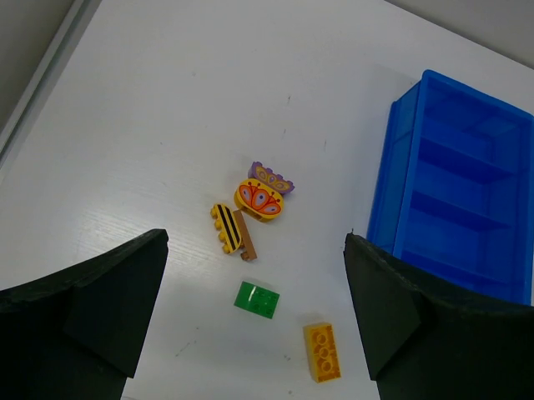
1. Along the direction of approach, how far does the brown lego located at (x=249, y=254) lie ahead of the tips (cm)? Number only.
12.1
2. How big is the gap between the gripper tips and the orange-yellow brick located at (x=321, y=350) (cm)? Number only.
31.4
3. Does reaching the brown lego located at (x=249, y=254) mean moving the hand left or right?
left
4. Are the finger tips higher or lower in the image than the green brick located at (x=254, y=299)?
higher
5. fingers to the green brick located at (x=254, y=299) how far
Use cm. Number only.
26.8
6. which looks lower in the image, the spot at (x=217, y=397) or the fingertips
the spot at (x=217, y=397)
